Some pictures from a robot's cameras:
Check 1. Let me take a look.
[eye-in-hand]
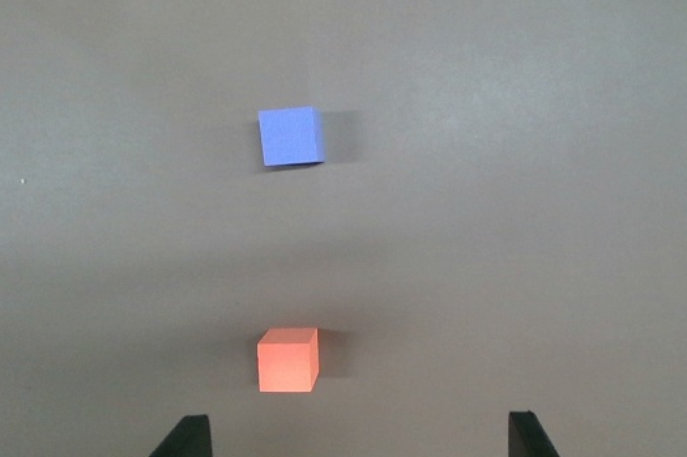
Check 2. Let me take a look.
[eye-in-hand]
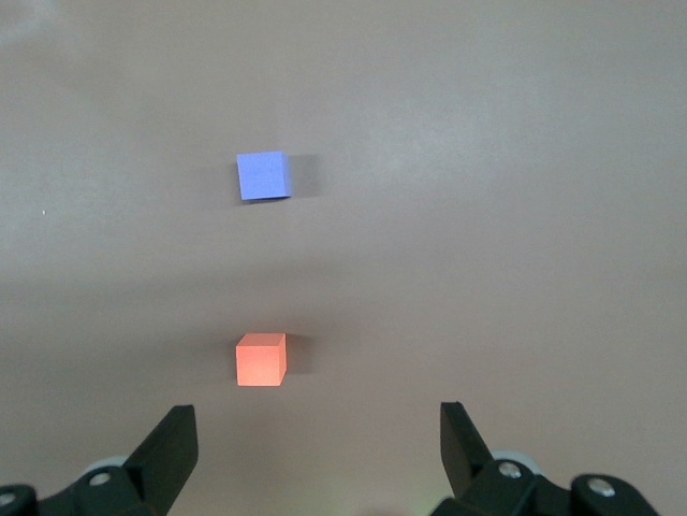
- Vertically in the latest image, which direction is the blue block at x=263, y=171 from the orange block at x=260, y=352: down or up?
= up
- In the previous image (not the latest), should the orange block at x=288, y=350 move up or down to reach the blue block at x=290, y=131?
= up
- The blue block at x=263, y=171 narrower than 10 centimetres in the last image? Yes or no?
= Yes
